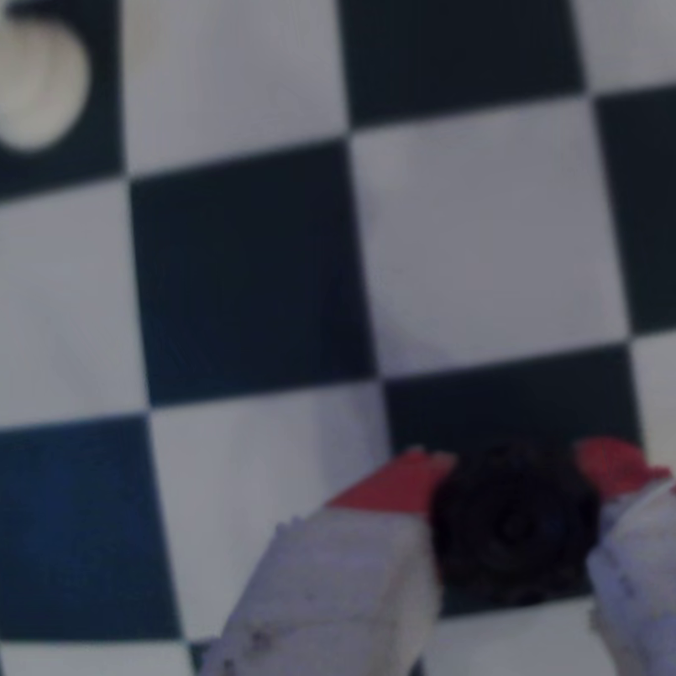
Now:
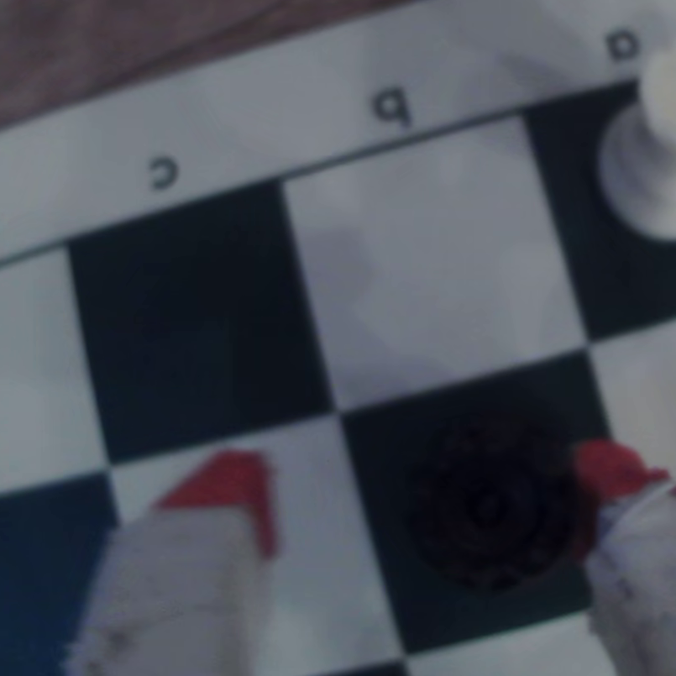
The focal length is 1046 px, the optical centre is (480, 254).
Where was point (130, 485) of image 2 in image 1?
[374, 152]
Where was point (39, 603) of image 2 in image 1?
[250, 271]
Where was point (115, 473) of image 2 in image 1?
[356, 140]
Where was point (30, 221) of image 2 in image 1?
out of view
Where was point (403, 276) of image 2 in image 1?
out of view
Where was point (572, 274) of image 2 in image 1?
out of view
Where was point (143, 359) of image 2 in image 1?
[402, 32]
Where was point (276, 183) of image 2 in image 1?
out of view
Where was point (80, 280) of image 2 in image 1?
out of view
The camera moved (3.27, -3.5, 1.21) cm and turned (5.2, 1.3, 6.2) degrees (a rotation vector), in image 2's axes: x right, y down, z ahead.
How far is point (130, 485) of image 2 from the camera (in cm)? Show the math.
In image 1: (374, 152)
Lens distortion: too large to triangulate
Estimated depth ≈ 14.7 cm
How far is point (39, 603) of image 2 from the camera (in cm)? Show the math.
In image 1: (250, 271)
Lens distortion: too large to triangulate
Estimated depth ≈ 14.3 cm
